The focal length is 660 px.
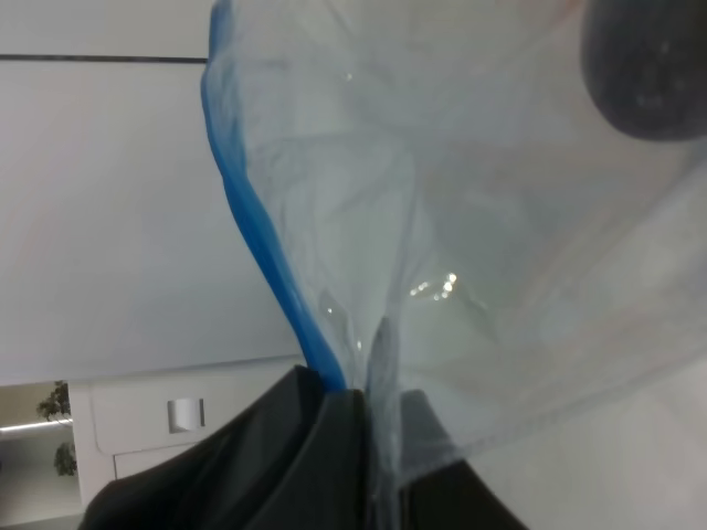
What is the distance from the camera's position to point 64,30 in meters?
0.632

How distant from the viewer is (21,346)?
2.713 ft

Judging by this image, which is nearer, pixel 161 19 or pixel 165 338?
pixel 161 19

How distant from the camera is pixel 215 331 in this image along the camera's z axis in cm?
91.8

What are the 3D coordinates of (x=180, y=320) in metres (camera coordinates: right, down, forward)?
(-0.227, 0.069, 0.889)

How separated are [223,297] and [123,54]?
34.0 centimetres

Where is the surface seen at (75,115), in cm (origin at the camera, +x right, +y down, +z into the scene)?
(-28.2, -15.8, 68.9)

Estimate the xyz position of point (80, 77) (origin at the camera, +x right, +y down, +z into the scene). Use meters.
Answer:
(-0.269, -0.190, 0.669)

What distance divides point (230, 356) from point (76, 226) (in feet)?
0.952

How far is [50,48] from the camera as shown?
63.8 centimetres

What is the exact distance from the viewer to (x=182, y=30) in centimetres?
65.8

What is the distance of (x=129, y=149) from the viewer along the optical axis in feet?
2.389

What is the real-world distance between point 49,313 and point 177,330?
15.8cm

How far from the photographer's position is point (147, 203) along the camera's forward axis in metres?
0.773

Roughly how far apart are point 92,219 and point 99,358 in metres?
0.218

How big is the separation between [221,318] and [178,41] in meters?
0.380

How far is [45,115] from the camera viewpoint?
2.227 ft

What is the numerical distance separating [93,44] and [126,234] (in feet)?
0.742

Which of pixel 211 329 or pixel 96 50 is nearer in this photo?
pixel 96 50

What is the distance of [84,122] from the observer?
0.696 meters
